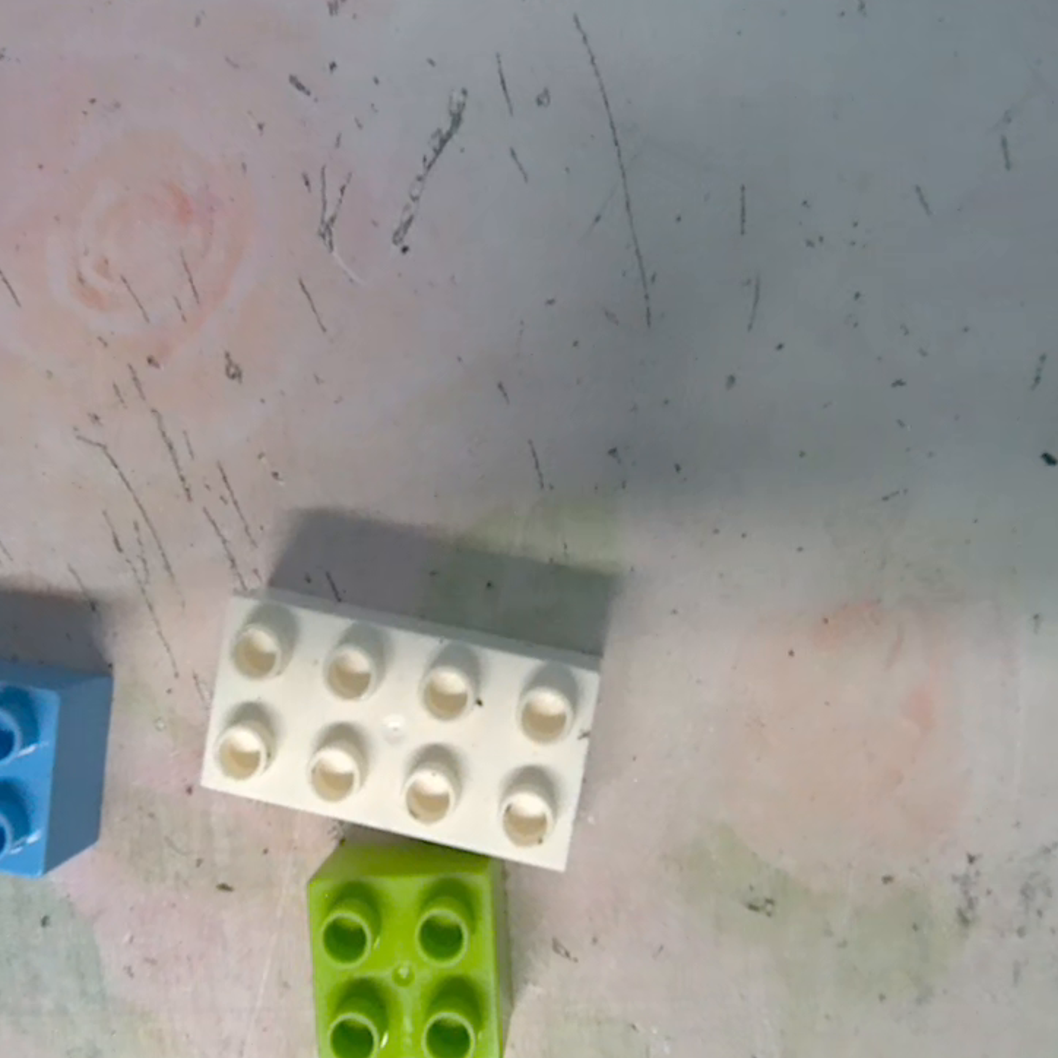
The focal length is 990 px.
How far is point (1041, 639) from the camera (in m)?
0.169
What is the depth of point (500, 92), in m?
0.177
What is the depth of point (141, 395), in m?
0.189
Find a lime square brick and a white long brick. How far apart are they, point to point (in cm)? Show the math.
Lime square brick: pixel (409, 969), depth ≈ 16.9 cm
White long brick: pixel (404, 722), depth ≈ 16.7 cm
Gap in the image plane ≈ 4.0 cm
Depth gap = 16.9 − 16.7 = 0.2 cm
Distance = √(gap in the image plane² + depth gap²) = √(4.0² + 0.2²) = 4.0 cm
